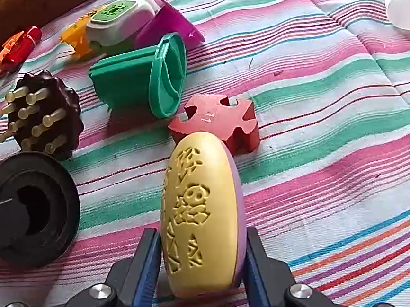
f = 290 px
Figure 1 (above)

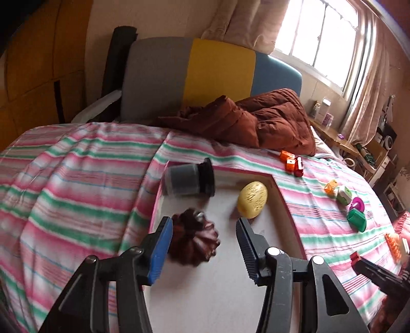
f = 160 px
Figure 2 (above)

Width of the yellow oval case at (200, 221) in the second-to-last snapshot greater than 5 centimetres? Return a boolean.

False

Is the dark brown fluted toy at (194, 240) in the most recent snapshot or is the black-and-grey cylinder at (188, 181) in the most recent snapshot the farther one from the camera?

The black-and-grey cylinder is the farther one.

